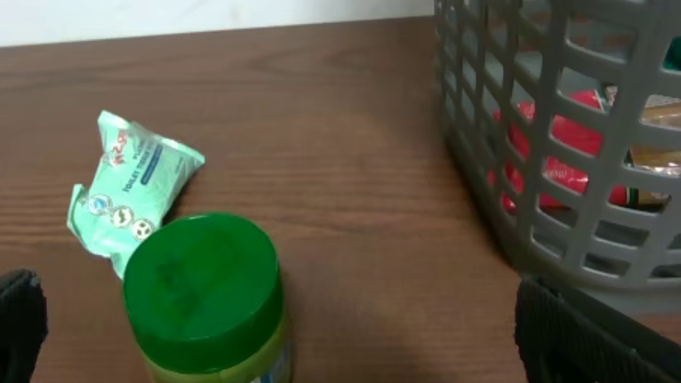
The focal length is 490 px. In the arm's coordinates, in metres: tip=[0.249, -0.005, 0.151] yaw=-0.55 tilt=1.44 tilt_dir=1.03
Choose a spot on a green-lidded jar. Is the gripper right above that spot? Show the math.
Green-lidded jar: at (202, 278)
Spot straight below the gripper: below the image
Error right in the image ≈ -0.037 m
Error up in the image ≈ 0.074 m
Image right, in the arm's axes = (cos(yaw), sin(yaw)) = (cos(-0.55), sin(-0.55)) = (0.853, -0.523)
Image up, in the arm's axes = (-sin(yaw), cos(yaw)) = (0.523, 0.853)
Move = error right × image right + error up × image up = -0.037 × (0.853, -0.523) + 0.074 × (0.523, 0.853) = (0.007, 0.082) m
Target = tip + move = (0.249, -0.005) + (0.007, 0.082) = (0.256, 0.077) m
Length of the move = √(0.007² + 0.082²) = 0.082 m
Lined up (within 0.02 m)? 0.082 ≥ 0.02, so no
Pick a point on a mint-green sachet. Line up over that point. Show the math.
Mint-green sachet: at (148, 165)
Spot straight below the gripper: below the image
Error right in the image ≈ -0.097 m
Error up in the image ≈ 0.206 m
Image right, in the arm's axes = (cos(yaw), sin(yaw)) = (cos(-0.55), sin(-0.55)) = (0.853, -0.523)
Image up, in the arm's axes = (-sin(yaw), cos(yaw)) = (0.523, 0.853)
Move = error right × image right + error up × image up = -0.097 × (0.853, -0.523) + 0.206 × (0.523, 0.853) = (0.025, 0.226) m
Target = tip + move = (0.249, -0.005) + (0.025, 0.226) = (0.274, 0.221) m
Length of the move = √(0.025² + 0.226²) = 0.227 m
Lined up to begin with (within 0.02 m)? 0.227 ≥ 0.02, so no
